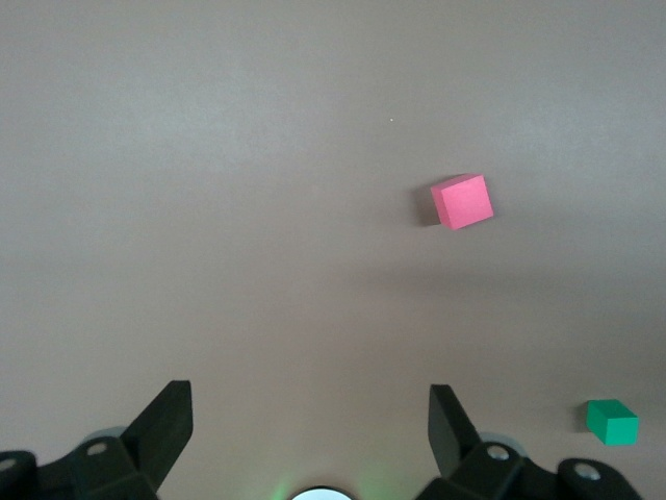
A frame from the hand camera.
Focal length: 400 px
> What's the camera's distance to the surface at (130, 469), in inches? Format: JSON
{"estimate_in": 4}
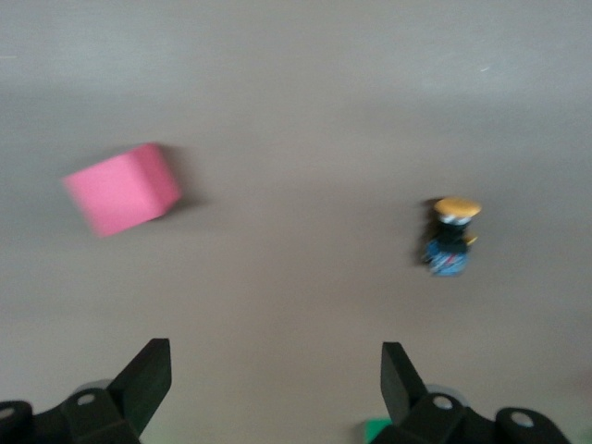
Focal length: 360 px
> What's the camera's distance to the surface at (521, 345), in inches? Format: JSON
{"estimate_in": 18}
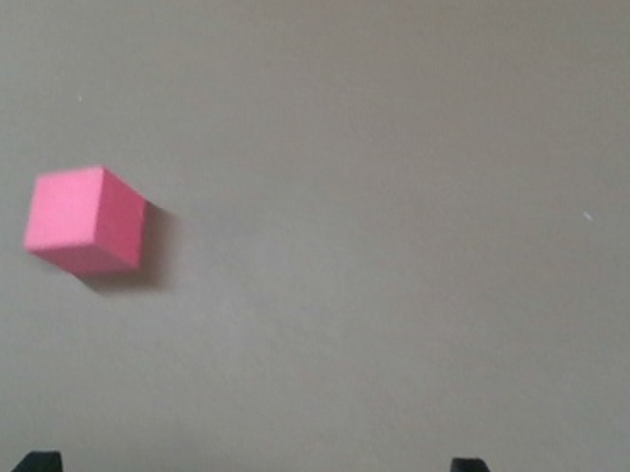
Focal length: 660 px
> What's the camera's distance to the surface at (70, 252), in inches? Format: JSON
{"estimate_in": 18}
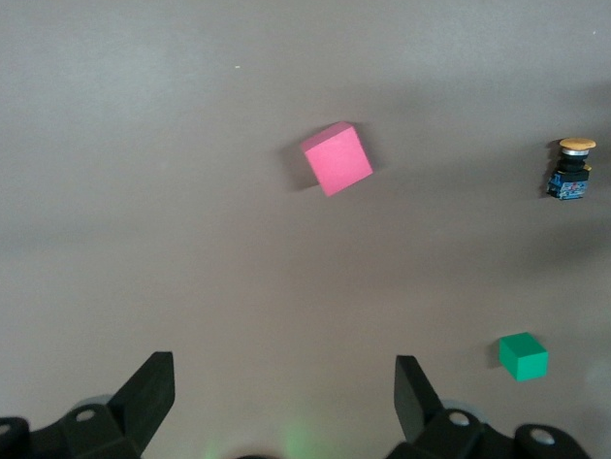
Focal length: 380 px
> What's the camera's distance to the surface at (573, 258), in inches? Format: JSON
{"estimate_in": 23}
